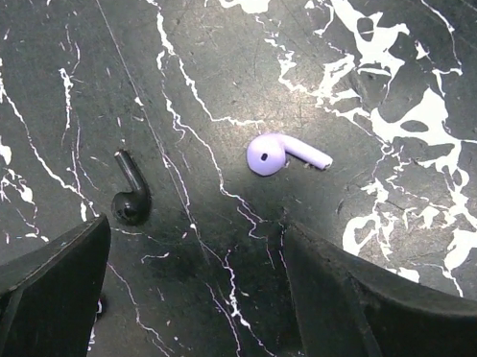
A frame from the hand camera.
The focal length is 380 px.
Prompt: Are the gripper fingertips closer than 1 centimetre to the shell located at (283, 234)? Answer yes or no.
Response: I don't see any shell in this image.

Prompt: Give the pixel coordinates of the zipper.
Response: I can't find the zipper in this picture.

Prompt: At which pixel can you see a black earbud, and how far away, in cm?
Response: (131, 195), 15.7 centimetres

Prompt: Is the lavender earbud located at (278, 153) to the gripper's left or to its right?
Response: Right.

